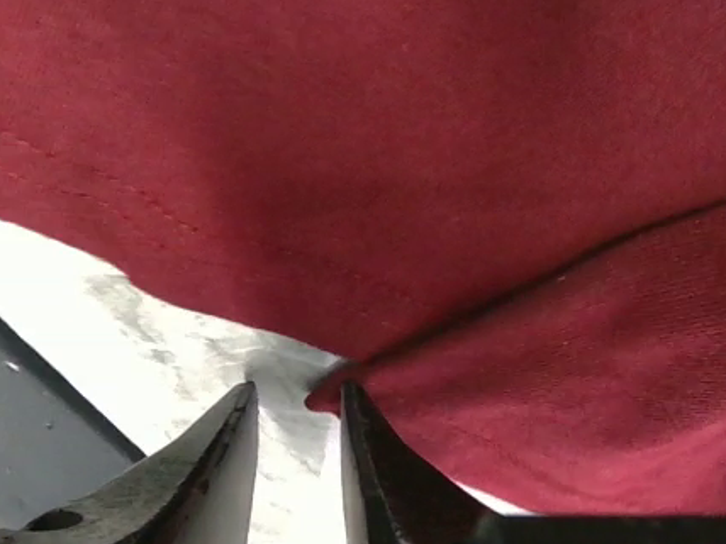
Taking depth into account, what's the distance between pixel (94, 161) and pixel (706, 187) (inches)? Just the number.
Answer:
3.6
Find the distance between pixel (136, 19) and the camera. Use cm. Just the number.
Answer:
8.5
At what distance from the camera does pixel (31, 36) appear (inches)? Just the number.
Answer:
3.4
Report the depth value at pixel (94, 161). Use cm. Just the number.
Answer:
10.2
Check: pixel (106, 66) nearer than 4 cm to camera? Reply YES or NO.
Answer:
NO
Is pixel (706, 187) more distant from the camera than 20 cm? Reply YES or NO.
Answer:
NO
